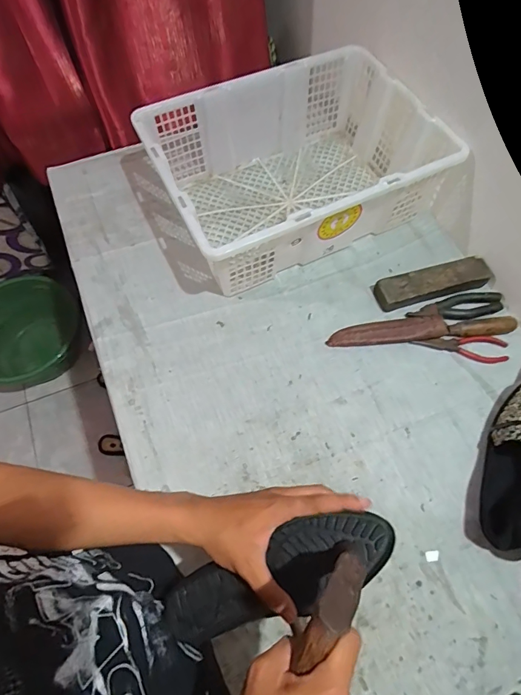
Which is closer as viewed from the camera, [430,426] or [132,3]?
[430,426]

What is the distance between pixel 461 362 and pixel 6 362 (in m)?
1.524

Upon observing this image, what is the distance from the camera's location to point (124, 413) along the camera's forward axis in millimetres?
650

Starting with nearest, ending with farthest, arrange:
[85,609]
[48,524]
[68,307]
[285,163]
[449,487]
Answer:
[85,609] < [48,524] < [449,487] < [285,163] < [68,307]

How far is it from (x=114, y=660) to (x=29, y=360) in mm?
1468

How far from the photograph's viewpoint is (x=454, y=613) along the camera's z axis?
1.798 ft

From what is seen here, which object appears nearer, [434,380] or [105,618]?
[105,618]

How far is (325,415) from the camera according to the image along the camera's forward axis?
0.663 meters

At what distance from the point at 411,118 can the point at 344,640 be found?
818 millimetres

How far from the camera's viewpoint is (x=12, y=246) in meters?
1.394

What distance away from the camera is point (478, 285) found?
29.51 inches

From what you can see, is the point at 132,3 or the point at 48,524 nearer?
the point at 48,524

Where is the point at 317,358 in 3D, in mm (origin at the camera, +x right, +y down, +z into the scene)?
(96, 18, 705)

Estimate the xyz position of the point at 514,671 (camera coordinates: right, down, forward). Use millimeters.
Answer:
(316, 401, 522)

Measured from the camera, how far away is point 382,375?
688mm

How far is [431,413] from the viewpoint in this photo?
665 mm

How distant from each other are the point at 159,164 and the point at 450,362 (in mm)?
582

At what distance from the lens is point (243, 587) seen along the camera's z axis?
412mm

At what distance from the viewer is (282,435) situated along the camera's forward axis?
0.645 meters

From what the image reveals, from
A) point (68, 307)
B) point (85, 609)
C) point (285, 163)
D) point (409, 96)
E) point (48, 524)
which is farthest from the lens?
point (68, 307)

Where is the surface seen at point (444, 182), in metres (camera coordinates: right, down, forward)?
(0.342, -0.306, 0.781)

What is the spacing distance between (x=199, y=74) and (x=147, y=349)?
77.9 cm

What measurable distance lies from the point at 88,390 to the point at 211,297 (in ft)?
3.103
